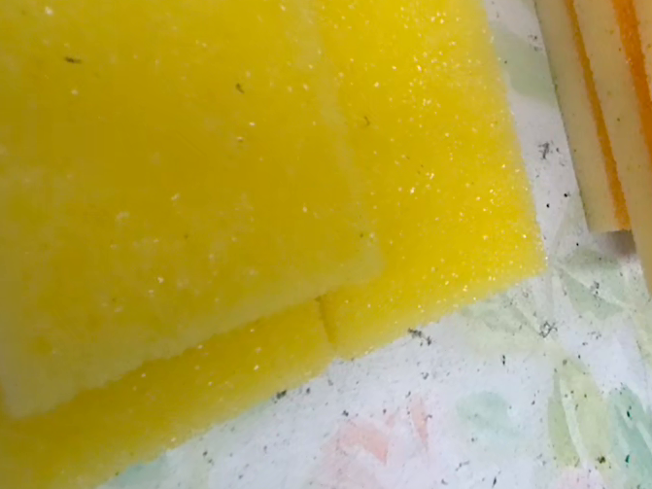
So is pixel (583,212) further from the camera than 50 centimeters, would you say?
(A) No
(B) Yes
A
Depth ordering question: pixel (598,443) in front of pixel (223,44) relative to the camera?
(A) Yes
(B) No
B
Estimate the camera's range to pixel (411,341).
(A) 13 centimeters
(B) 20 centimeters
(C) 46 centimeters
(D) 30 centimeters
B
